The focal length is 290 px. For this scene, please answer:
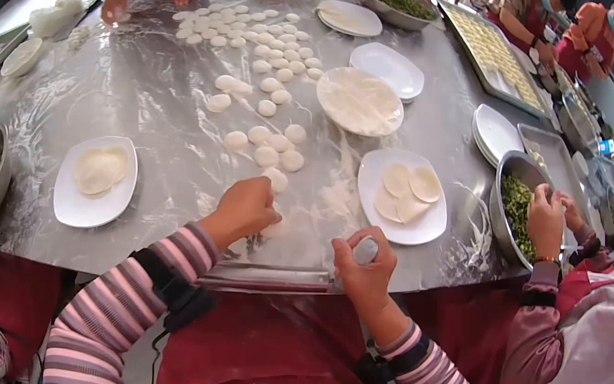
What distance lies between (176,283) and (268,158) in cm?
27.9

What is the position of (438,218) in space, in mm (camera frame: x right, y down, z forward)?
(250, 47, 500)

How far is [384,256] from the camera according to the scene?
1.096ft

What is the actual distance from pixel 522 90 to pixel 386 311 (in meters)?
1.04

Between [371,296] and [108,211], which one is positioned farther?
[108,211]

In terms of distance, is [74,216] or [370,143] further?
[370,143]

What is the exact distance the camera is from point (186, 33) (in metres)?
0.62

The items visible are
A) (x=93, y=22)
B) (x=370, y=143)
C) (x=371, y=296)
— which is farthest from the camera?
(x=93, y=22)

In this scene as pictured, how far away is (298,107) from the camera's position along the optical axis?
0.56 meters

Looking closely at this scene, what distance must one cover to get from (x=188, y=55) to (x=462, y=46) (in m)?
0.92

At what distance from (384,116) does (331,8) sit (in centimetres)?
44.3

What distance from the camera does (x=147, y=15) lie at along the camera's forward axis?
0.65m

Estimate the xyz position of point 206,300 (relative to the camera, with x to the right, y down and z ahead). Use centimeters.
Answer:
(-11.8, 13.1, 31.1)

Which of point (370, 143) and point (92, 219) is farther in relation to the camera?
point (370, 143)

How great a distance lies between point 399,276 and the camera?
45.6 centimetres

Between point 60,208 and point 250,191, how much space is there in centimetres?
35.7

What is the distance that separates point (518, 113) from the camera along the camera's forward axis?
2.576 feet

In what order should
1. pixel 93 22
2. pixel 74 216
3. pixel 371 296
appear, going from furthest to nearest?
pixel 93 22 > pixel 74 216 > pixel 371 296

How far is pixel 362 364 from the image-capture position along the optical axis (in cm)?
37.8

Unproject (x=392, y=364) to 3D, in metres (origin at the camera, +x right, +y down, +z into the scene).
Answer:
(0.128, 0.238, 0.337)

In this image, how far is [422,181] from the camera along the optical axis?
521 mm

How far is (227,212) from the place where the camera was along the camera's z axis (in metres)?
0.33

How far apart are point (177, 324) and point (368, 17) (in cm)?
89.4
